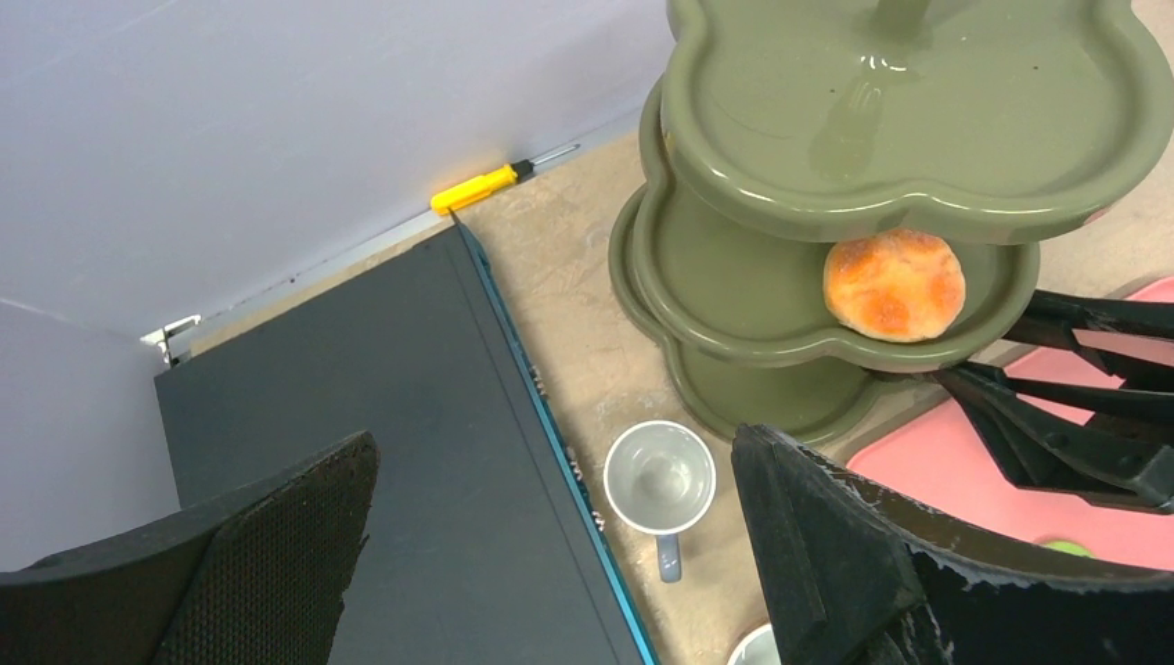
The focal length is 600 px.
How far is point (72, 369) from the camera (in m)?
0.489
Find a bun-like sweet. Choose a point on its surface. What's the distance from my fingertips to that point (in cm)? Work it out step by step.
Where the fingertips would meet: at (564, 439), depth ≈ 14.8 cm
Bun-like sweet: at (895, 283), depth ≈ 29.1 cm
Forward = object depth − fingertip depth = 29.1 − 14.8 = 14.3 cm
Right of the fingertips ≈ 15.4 cm
Down from the fingertips ≈ -5.2 cm
Distance = √(forward² + right² + down²) = √(14.3² + 15.4² + (-5.2)²) = 21.6 cm
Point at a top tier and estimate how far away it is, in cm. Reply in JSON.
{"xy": [964, 118], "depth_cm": 22.6}
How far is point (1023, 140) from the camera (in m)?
0.219
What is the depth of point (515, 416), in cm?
43.4
